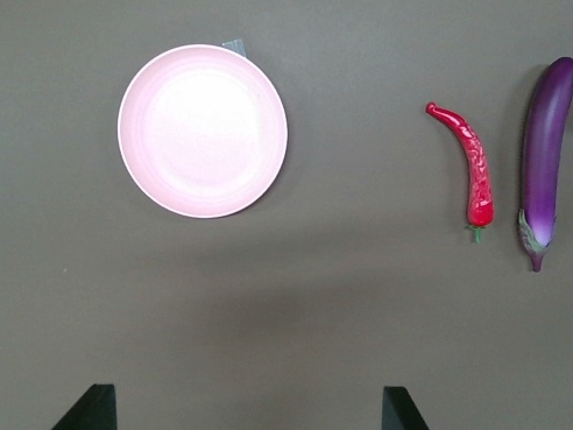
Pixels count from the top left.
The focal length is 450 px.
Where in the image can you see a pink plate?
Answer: (203, 131)
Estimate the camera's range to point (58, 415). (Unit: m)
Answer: about 0.610 m
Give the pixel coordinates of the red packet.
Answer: no red packet in this image
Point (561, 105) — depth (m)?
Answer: about 0.509 m
